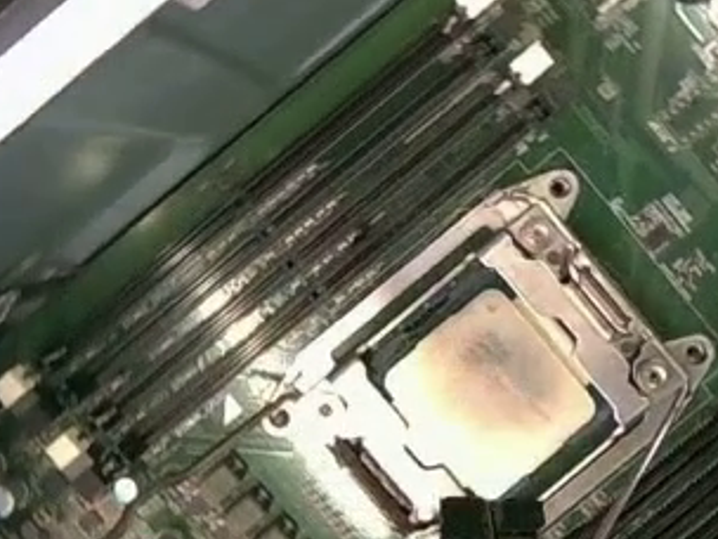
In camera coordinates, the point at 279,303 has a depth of 24.5 cm.
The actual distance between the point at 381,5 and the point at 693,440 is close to 13.6 cm.
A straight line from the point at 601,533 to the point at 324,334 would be 8.8 cm long.
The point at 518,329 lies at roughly 23.4 cm from the camera.
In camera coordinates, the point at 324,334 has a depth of 24.5 cm.
